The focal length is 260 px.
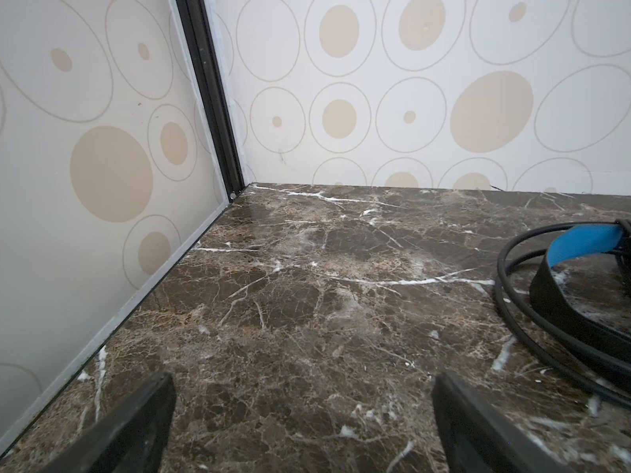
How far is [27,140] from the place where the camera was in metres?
0.22

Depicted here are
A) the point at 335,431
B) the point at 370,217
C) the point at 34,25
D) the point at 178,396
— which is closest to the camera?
the point at 335,431

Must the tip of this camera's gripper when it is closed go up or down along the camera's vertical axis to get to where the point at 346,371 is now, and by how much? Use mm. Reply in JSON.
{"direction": "down", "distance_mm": 48}

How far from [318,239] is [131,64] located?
310 mm

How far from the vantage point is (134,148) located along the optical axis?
1.079 ft

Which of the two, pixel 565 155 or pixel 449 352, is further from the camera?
pixel 565 155

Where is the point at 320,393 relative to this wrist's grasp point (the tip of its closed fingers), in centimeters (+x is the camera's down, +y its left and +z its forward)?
(5.8, -0.9, 10.3)

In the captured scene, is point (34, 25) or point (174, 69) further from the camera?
point (174, 69)

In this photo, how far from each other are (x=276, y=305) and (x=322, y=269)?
6.7cm

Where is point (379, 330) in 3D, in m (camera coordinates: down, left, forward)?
(0.078, -0.056, 0.235)

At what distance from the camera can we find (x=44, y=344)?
0.25 m

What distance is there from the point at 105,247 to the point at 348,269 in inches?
11.23

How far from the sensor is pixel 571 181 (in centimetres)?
42.7

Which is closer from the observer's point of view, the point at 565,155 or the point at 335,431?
the point at 335,431

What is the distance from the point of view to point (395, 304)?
25.7cm

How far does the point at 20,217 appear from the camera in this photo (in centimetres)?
22.2

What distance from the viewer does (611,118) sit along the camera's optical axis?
380 millimetres

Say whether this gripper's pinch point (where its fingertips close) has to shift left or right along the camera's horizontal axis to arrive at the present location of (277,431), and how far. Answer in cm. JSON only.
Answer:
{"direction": "left", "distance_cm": 2.1}

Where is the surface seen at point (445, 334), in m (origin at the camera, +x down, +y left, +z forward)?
(0.078, -0.110, 0.230)

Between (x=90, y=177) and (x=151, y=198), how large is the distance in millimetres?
83

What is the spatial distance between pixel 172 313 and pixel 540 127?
54.1cm

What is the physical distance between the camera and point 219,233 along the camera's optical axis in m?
0.37

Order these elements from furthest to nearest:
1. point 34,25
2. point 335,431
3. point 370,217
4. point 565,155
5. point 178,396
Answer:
point 565,155, point 370,217, point 34,25, point 178,396, point 335,431

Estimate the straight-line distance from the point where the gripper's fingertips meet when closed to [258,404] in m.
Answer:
0.12

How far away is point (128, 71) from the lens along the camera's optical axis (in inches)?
12.39

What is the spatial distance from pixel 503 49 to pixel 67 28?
508 millimetres

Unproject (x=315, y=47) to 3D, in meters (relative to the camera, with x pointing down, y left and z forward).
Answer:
(-0.268, 0.001, 0.401)
